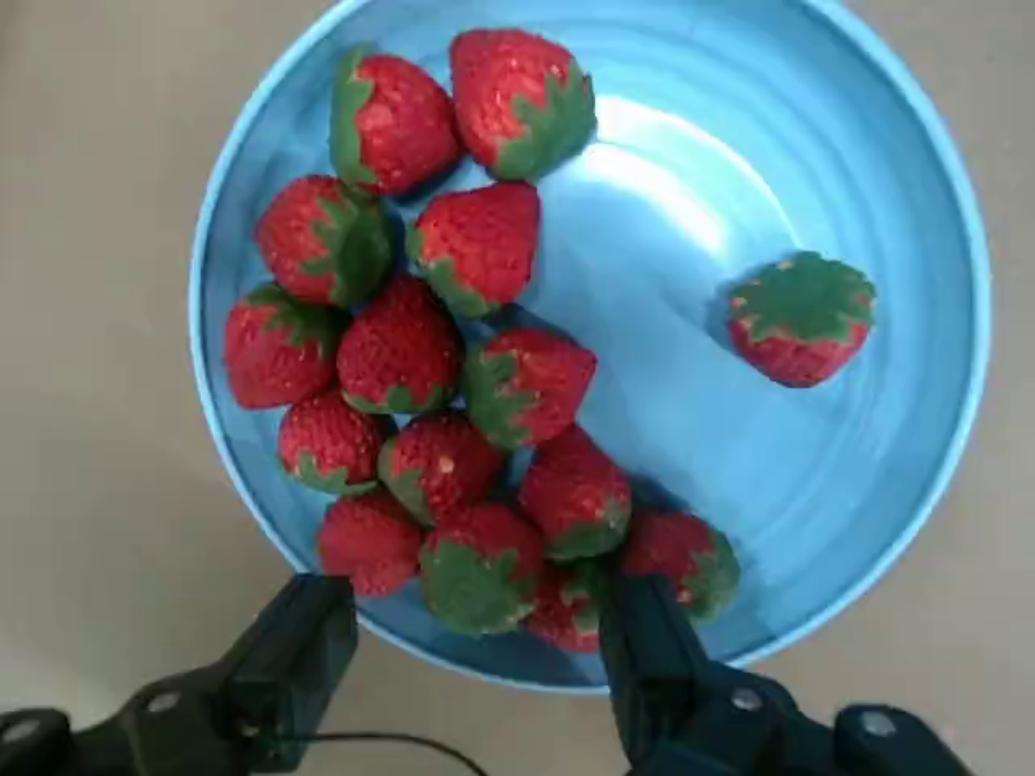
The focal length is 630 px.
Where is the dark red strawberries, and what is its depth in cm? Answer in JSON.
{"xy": [437, 390], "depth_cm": 15.9}
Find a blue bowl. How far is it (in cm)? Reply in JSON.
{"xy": [908, 243], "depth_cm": 14.7}
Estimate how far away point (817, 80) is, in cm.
13.8
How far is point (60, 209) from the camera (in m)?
0.19
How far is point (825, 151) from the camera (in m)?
0.15
